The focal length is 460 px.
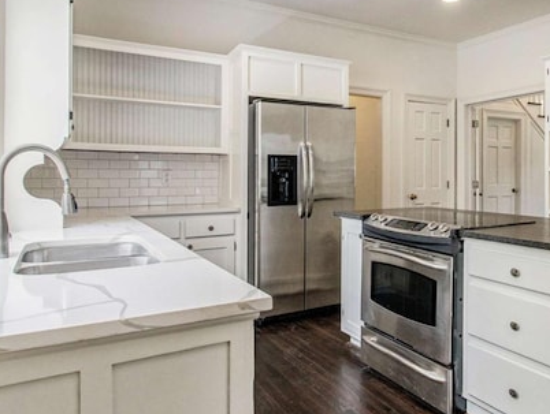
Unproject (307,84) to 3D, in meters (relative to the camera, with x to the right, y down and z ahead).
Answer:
(0.29, -1.09, 3.95)

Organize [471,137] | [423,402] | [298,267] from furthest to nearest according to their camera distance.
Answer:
1. [471,137]
2. [298,267]
3. [423,402]

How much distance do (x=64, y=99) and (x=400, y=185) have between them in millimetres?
3469

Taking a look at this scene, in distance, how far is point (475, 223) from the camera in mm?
2397

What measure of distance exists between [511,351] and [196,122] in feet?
10.2

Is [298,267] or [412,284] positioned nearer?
[412,284]

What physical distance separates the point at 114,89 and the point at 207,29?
968 mm

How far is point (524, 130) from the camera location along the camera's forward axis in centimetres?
591

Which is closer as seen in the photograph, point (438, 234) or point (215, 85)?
point (438, 234)

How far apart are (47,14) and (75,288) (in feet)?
5.91

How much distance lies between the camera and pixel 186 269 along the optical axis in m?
1.44

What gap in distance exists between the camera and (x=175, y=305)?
1.07m

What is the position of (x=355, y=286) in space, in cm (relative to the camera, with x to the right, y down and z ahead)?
(56, 54, 315)

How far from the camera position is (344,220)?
10.6 ft

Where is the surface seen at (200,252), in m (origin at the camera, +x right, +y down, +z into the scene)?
(-0.56, 0.35, 3.74)

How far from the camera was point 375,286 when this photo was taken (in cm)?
280

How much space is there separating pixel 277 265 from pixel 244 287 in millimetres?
2585

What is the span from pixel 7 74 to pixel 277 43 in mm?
2537

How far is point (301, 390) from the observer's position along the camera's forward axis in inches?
105

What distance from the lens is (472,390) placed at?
2.21 metres

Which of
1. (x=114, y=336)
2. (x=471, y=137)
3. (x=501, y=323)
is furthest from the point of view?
(x=471, y=137)

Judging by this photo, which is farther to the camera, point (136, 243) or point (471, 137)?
point (471, 137)

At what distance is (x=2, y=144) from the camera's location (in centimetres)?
236
